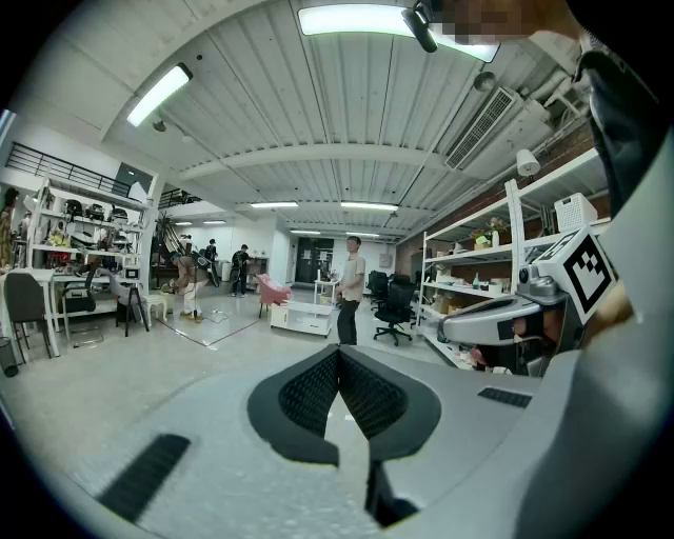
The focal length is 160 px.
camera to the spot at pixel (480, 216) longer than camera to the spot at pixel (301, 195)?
No

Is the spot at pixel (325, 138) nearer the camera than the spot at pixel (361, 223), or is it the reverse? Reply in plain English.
Out of the spot at pixel (325, 138) and the spot at pixel (361, 223), closest to the camera is the spot at pixel (325, 138).

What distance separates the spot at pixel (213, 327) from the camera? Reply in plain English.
The photo places the spot at pixel (213, 327) at a depth of 2.10 metres.

